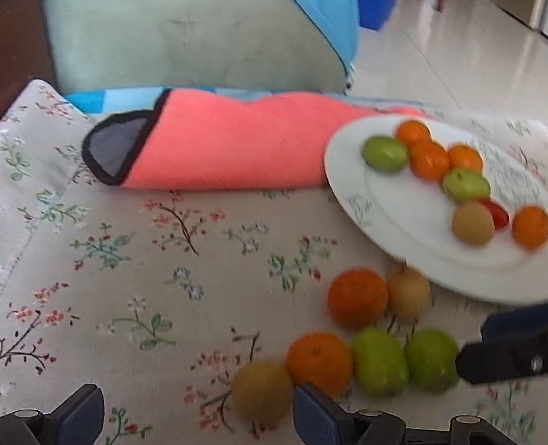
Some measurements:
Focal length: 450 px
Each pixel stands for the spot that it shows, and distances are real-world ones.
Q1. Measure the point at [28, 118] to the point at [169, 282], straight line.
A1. 197 millimeters

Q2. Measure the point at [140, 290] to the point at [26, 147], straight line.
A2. 164 millimeters

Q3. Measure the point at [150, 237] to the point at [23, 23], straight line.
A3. 250 millimeters

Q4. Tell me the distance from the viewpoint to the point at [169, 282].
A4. 243 millimeters

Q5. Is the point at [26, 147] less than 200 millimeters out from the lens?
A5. No

